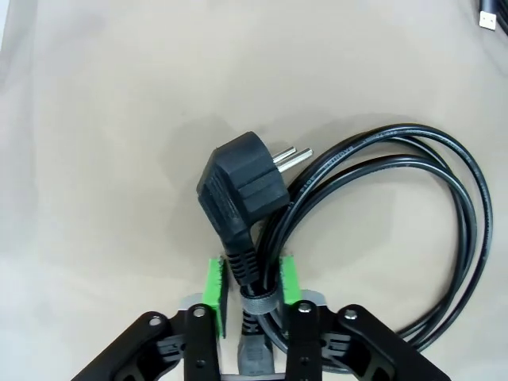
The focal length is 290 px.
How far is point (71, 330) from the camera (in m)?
0.17
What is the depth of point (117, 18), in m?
0.12
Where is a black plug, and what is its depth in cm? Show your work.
Position in the image: (242, 188)
Edges: (198, 184), (268, 214)
Size in the image = √((268 − 198)² + (214 − 184)²) = 76 px
True size ≈ 3.2 cm
Distance = focal length × true size ÷ size in the image = 290 × 3.2 ÷ 76 = 12.2 cm
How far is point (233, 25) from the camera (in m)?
0.13
